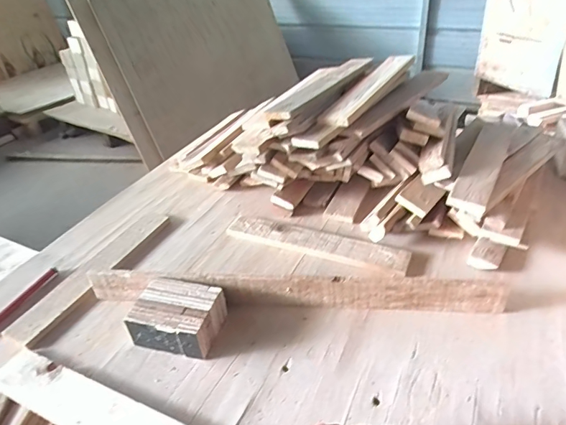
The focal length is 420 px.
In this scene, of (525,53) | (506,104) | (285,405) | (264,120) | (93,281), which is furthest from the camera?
(506,104)

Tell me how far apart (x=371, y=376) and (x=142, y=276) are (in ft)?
1.291

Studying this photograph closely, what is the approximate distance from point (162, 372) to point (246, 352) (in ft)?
0.401

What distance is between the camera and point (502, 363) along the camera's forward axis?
0.563m

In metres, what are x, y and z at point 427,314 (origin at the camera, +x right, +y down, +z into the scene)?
(0.222, 0.156, 0.642)

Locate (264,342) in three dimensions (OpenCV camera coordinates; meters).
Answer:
(-0.028, 0.195, 0.628)

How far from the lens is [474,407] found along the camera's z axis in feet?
1.694

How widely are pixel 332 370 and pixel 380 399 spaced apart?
0.238ft

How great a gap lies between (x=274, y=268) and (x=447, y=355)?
33.0 cm

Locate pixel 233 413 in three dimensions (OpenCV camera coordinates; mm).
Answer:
(-63, 258, 538)

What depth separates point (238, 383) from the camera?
57.4 cm

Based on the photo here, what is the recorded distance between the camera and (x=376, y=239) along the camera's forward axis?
29.82 inches

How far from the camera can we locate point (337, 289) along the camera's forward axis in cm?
64.7

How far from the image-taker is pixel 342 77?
909 mm

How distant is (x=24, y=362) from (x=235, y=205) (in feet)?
1.634

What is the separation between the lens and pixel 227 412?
0.539 meters

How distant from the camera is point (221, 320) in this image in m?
0.658

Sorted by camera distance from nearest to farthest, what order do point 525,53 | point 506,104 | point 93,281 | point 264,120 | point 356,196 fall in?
point 93,281, point 264,120, point 356,196, point 525,53, point 506,104

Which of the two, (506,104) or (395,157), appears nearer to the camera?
(395,157)

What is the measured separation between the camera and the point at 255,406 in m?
0.543

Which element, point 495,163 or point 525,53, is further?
point 525,53

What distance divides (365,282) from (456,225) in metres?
0.263
